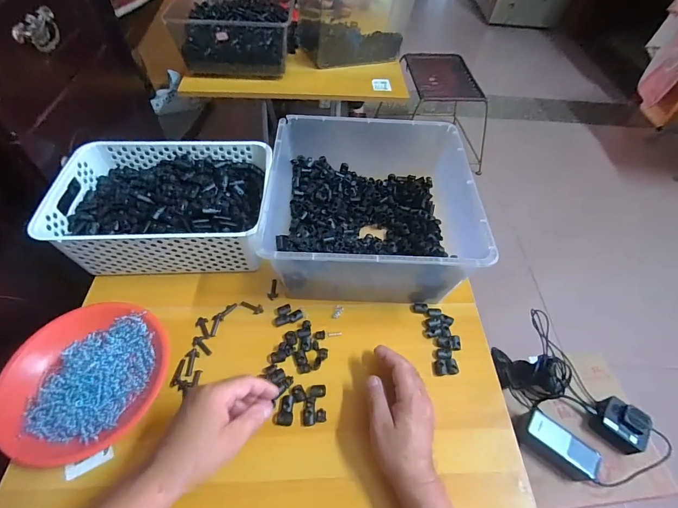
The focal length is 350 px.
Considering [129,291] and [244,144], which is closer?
[129,291]

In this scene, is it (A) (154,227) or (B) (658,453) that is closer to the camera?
(A) (154,227)

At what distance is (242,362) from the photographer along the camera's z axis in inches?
18.54

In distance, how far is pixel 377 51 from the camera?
97.7cm

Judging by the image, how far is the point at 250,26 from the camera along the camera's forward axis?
90.6cm

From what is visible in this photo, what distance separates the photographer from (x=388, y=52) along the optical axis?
3.302ft

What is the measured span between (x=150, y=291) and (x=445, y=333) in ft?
1.457

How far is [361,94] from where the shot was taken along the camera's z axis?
95.2 cm

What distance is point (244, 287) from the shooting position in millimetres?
541

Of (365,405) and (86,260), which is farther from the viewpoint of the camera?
(86,260)

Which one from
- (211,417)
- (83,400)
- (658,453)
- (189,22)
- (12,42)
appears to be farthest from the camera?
(189,22)

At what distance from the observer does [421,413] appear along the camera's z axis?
0.383 m

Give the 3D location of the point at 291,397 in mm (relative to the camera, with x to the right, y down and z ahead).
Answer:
(-61, 184, 444)

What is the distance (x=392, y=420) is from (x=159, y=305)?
364 millimetres

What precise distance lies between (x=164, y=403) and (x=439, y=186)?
532mm

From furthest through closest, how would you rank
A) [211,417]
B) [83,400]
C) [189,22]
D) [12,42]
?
[189,22] > [12,42] > [83,400] > [211,417]

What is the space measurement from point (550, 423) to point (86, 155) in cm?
93.5

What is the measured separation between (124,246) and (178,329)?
13.7cm

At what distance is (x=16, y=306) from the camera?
1.588 ft

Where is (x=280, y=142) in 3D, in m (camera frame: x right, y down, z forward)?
(-0.091, -0.175, 0.545)

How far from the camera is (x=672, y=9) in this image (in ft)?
5.987

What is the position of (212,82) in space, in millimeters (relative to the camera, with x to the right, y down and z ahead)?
(-330, -449, 906)

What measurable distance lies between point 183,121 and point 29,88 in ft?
4.032
